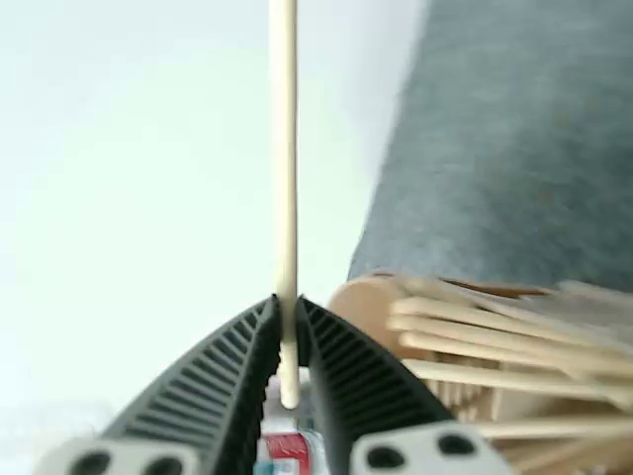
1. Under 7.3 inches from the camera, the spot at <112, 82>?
nope
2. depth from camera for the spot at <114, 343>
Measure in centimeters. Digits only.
42.5
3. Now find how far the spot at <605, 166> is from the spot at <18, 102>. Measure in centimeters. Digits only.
37.2
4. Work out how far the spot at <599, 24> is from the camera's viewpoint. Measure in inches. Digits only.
9.8
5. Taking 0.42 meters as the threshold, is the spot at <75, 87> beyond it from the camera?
nope
